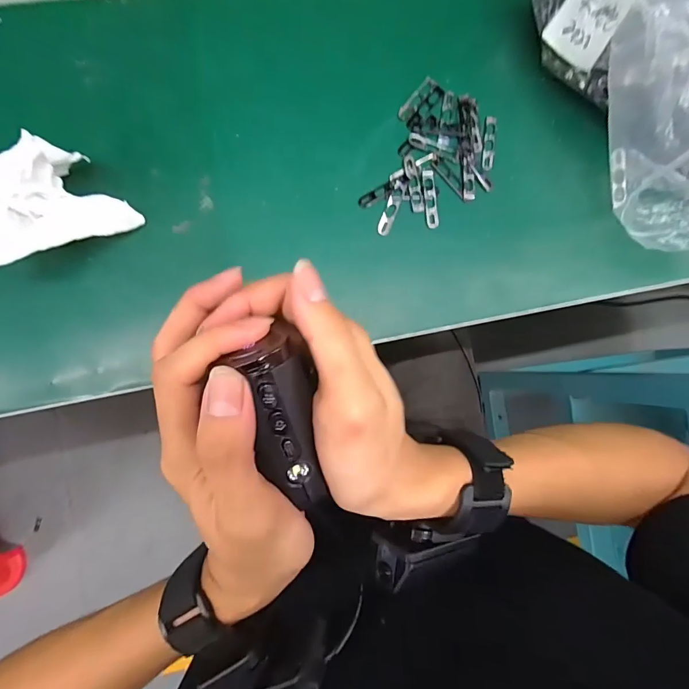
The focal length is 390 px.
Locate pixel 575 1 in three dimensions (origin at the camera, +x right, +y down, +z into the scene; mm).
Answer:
(169, -251, 284)

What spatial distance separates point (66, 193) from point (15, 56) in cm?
13.2

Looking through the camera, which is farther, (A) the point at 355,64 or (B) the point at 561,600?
(A) the point at 355,64

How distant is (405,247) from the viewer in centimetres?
30.8

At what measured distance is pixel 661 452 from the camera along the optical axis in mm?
255

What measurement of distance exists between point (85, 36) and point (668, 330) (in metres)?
1.645

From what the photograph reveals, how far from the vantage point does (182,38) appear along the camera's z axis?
299 millimetres

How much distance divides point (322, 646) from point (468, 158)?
0.341 metres

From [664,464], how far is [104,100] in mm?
471

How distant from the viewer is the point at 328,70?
0.311 meters

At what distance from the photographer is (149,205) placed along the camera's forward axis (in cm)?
28.6

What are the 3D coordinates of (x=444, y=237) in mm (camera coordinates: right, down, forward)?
(79, -85, 309)

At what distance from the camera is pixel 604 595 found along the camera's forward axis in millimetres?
214

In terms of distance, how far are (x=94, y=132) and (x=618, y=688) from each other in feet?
1.564

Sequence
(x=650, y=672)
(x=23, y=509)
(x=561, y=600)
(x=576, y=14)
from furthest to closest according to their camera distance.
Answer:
(x=23, y=509) > (x=576, y=14) > (x=561, y=600) > (x=650, y=672)

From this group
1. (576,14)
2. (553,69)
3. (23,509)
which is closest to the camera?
(576,14)

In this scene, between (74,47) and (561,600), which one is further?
(74,47)

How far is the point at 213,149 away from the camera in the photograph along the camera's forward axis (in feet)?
0.970

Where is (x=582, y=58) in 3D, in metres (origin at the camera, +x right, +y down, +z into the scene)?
(0.179, -0.214, 0.291)

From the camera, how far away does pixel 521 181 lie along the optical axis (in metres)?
0.317

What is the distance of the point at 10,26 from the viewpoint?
0.957 ft

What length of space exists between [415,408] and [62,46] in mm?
470

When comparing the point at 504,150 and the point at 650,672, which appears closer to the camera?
the point at 650,672
